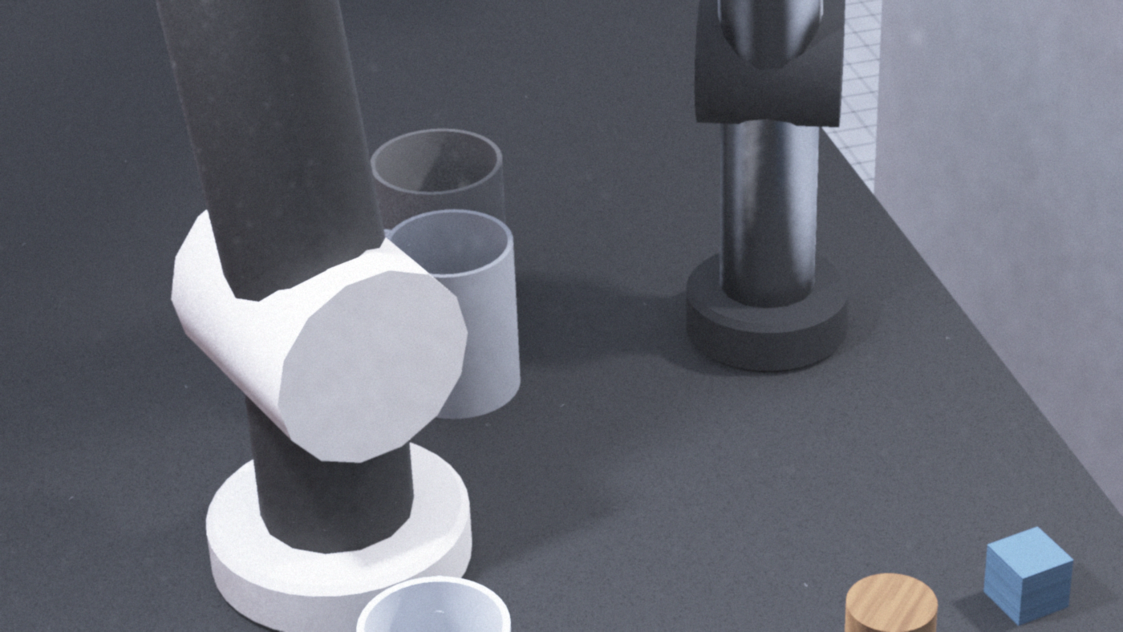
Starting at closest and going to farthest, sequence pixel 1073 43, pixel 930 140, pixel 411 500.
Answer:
pixel 411 500, pixel 1073 43, pixel 930 140

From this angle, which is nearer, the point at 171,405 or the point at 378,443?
the point at 378,443

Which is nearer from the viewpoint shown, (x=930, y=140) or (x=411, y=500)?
(x=411, y=500)

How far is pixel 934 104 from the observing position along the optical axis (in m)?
2.306

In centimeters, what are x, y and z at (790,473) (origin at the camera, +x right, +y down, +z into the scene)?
(12.9, 8.9, 139.0)

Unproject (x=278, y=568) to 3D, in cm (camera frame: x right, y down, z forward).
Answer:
(-14.7, 13.1, 127.9)

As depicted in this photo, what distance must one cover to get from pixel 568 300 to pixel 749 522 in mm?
250

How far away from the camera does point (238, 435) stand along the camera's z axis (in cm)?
143.9

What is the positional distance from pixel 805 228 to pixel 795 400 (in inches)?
3.98

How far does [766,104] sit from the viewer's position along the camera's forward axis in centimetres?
138.6

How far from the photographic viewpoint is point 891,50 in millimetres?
2391

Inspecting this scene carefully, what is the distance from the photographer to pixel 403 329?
1.213m

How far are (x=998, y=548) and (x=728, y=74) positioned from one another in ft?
0.999

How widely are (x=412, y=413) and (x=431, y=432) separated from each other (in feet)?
0.635

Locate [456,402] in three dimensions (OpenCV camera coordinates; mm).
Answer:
(-61, 50, 1439)

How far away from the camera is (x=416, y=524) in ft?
4.285

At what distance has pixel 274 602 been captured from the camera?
4.184ft

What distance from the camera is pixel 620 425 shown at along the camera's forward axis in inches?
56.46

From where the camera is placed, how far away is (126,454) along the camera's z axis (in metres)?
1.426

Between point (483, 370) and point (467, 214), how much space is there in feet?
0.307

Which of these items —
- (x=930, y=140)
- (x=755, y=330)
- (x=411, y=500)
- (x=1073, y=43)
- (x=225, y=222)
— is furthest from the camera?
(x=930, y=140)

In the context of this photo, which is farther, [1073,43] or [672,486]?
[1073,43]

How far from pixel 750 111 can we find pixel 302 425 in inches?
13.53
